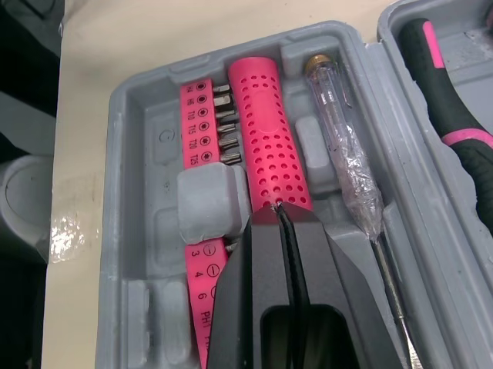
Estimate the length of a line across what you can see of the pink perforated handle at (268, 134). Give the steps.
Actual size ≈ 2.0 cm
Opposite edges: (243, 139), (291, 131)
Apparent size = √((291 - 243)² + (139 - 131)²) = 49 px
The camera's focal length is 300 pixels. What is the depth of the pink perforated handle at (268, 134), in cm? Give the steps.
Depth = focal length × actual size / apparent size = 300 × 2.0 / 49 = 12.2 cm
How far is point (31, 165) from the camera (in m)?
0.25
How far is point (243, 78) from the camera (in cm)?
13.9
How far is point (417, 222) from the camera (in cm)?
10.0
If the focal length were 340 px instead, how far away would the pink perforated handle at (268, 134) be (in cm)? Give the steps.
Depth = focal length × actual size / apparent size = 340 × 2.0 / 49 = 13.9 cm
